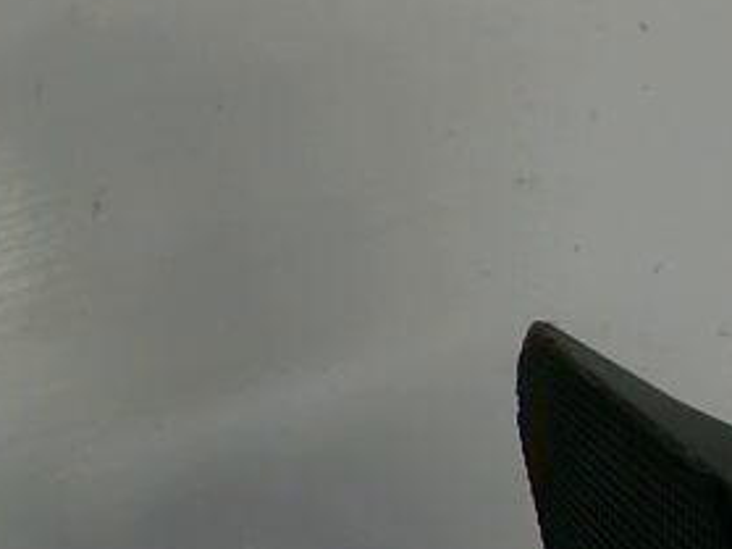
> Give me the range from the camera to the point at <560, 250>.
35.8 centimeters from the camera.
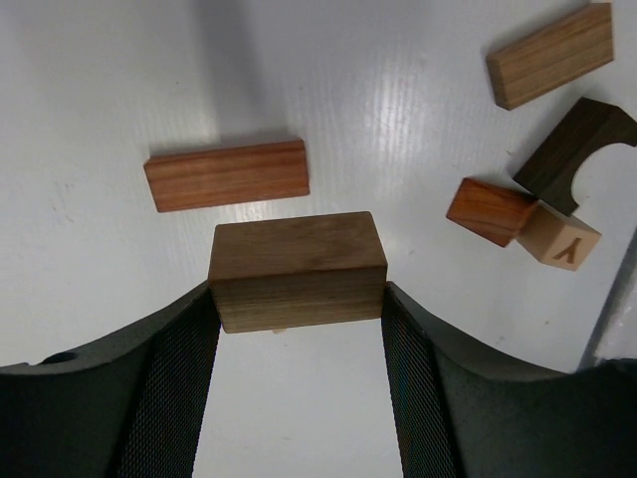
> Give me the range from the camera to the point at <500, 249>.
27.9 centimeters from the camera.
